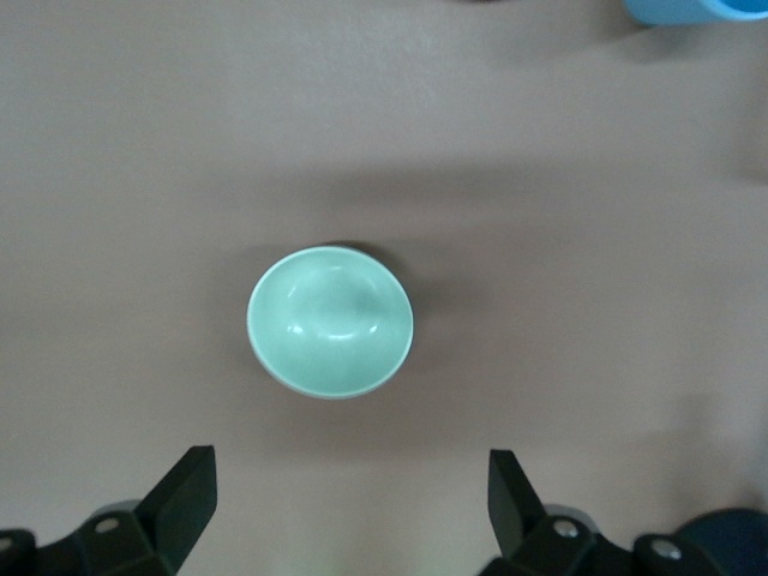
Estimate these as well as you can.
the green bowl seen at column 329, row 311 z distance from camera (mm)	423
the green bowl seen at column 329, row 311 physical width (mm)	140
